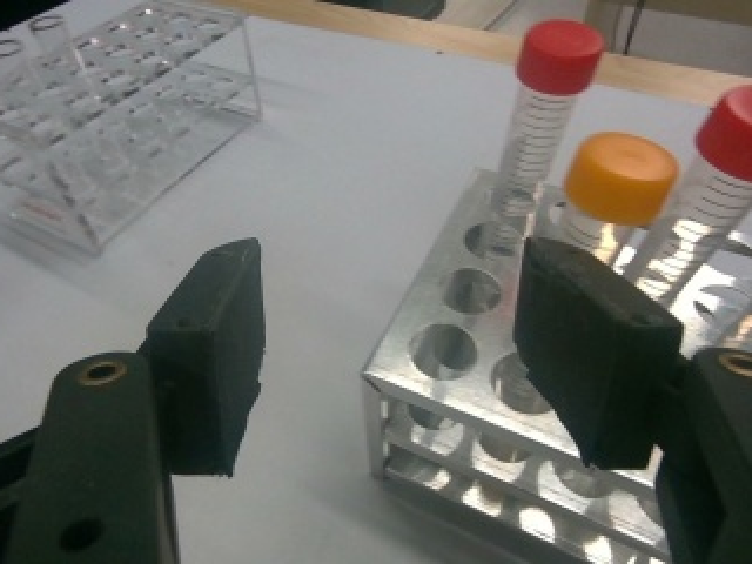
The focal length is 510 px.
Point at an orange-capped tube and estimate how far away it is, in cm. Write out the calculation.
Pixel: (619, 182)
Opposite edges: (569, 172), (655, 215)
Size in the image = sqrt((655 - 569)^2 + (215 - 172)^2) = 96 px
Real size ≈ 2.0 cm
Depth = focal length * real size / size in the image = 510 * 2.0 / 96 = 10.6 cm
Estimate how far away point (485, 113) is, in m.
0.353
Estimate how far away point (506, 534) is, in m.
0.178
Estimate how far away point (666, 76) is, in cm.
41.6
